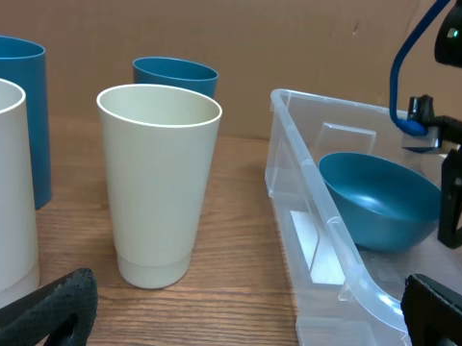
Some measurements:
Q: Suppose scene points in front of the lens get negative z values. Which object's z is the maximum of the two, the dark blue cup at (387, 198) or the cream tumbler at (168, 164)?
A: the cream tumbler
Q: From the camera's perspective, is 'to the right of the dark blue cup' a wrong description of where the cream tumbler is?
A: yes
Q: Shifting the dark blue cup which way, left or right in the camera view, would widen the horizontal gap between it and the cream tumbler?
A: right
